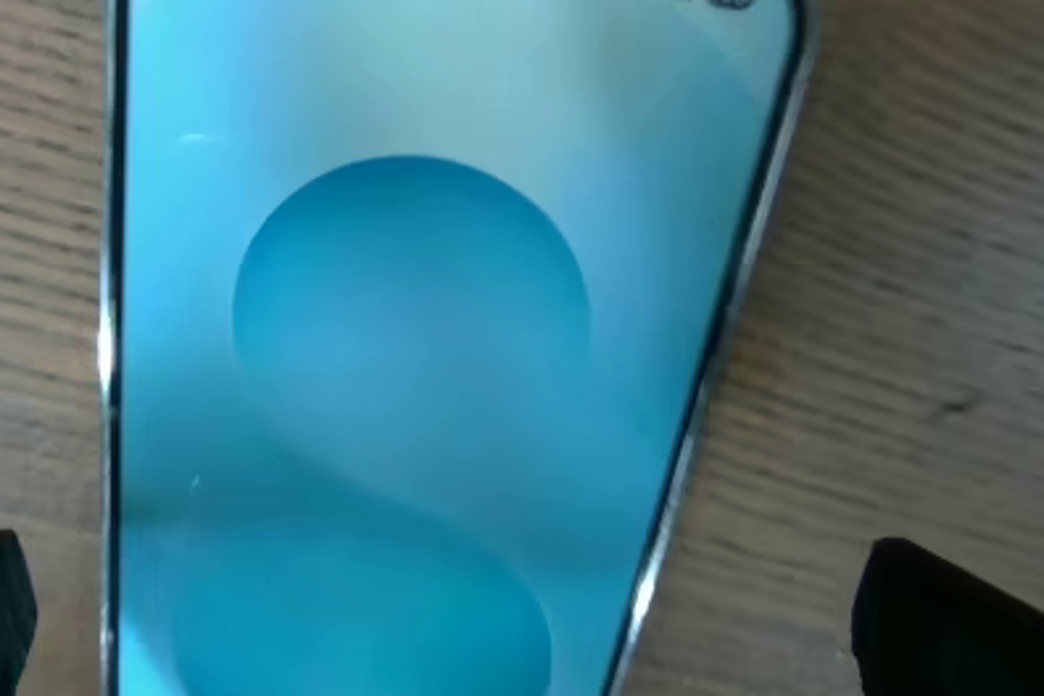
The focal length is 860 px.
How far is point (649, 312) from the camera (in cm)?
9.7
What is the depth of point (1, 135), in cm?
9.9
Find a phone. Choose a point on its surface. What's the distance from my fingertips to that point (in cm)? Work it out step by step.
Where the fingertips would meet: pixel (449, 579), depth ≈ 9.5 cm
Phone: pixel (460, 90), depth ≈ 8.8 cm
Ahead = object depth - fingertip depth = 8.8 - 9.5 = -0.7 cm
Right of the fingertips ≈ 0.1 cm
Down from the fingertips ≈ -5.3 cm
Distance = √(ahead² + right² + down²) = √((-0.7)² + 0.1² + (-5.3)²) = 5.3 cm
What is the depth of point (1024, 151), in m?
0.099
